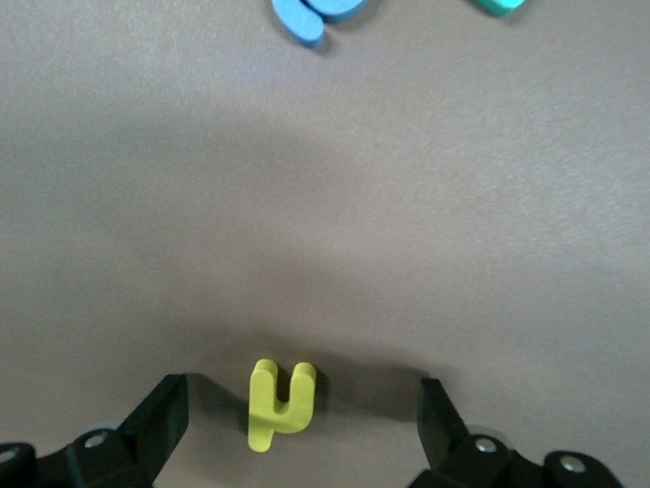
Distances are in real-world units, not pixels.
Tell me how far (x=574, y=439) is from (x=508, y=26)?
14.8 centimetres

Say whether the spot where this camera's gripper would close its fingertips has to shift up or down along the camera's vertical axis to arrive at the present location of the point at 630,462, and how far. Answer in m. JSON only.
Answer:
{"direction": "down", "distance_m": 0.019}

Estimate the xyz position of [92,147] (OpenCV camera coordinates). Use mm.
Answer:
(-79, -34, 130)

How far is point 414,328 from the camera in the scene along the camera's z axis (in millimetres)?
140

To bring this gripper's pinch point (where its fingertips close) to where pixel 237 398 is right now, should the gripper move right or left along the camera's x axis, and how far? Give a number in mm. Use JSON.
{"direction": "left", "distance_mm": 24}

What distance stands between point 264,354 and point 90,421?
76mm

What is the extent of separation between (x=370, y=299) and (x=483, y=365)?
0.160 ft

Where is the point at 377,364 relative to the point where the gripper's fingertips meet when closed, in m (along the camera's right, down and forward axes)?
(0.028, -0.020, -0.020)

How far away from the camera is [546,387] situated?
0.471 feet

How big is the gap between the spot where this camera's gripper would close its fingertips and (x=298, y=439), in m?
0.017

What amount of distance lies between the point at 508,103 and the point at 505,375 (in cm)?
9.5

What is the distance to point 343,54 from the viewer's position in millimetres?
122

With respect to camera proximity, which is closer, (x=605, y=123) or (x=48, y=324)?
(x=605, y=123)

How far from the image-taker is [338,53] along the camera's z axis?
4.80 inches

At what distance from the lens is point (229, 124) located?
127mm

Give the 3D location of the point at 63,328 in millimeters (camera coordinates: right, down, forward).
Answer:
(-98, 30, 144)

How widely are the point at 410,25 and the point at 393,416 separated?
0.134m

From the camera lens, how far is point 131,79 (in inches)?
4.94

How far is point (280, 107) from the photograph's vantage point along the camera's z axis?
126 mm

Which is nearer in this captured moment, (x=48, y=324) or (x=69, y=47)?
(x=69, y=47)

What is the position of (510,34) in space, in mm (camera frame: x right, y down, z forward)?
(56, -66, 119)

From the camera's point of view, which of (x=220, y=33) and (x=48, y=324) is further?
(x=48, y=324)

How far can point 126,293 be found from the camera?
0.141 metres

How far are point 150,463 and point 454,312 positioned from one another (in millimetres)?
110

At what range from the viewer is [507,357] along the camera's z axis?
14.2cm
